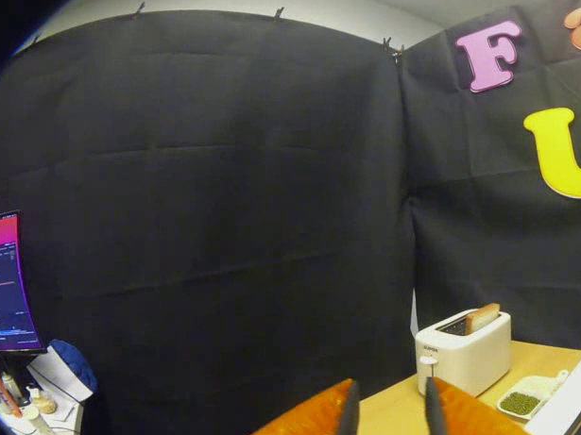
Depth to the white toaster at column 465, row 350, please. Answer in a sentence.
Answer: The camera is 39.3 centimeters from the white toaster at column 465, row 350.
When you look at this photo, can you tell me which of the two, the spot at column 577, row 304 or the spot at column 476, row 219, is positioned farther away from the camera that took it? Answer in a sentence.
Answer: The spot at column 476, row 219 is the farther one.
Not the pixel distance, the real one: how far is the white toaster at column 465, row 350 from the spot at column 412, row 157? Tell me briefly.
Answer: Close to 83.4 centimeters.
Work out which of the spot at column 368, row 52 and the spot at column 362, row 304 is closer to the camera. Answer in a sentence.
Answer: It looks like the spot at column 362, row 304 is nearer.
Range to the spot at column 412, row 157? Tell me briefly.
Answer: Around 103.7 centimeters.
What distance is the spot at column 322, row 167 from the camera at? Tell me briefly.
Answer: 92.1 centimeters, roughly.
